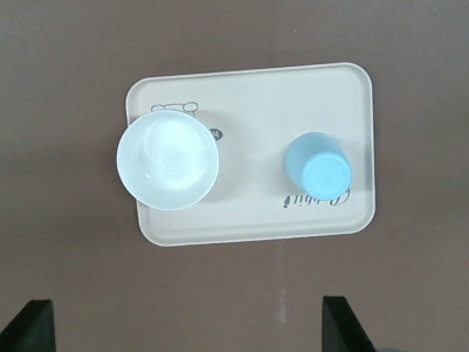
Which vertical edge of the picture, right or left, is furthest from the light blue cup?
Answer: Left
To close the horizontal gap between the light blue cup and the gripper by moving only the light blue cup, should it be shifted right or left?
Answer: Left
